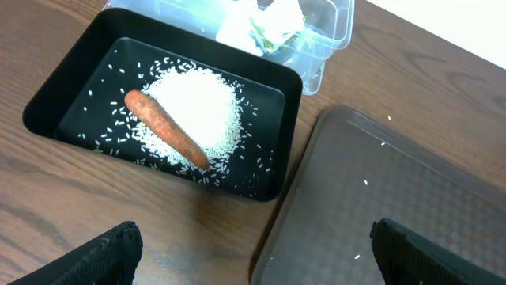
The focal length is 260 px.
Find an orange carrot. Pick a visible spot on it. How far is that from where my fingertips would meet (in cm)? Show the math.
Where the fingertips would meet: pixel (252, 233), depth ≈ 9.5 cm
Orange carrot: pixel (143, 105), depth ≈ 29.4 cm
Forward = object depth − fingertip depth = 29.4 − 9.5 = 19.9 cm
Right of the fingertips ≈ -12.7 cm
Down from the fingertips ≈ -7.6 cm
Straight-line distance = √(forward² + right² + down²) = √(19.9² + (-12.7)² + (-7.6)²) = 24.8 cm
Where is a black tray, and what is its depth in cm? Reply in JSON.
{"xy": [125, 39], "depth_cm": 35.7}
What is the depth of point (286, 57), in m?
0.351
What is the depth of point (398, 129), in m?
0.404
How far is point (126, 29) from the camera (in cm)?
34.8
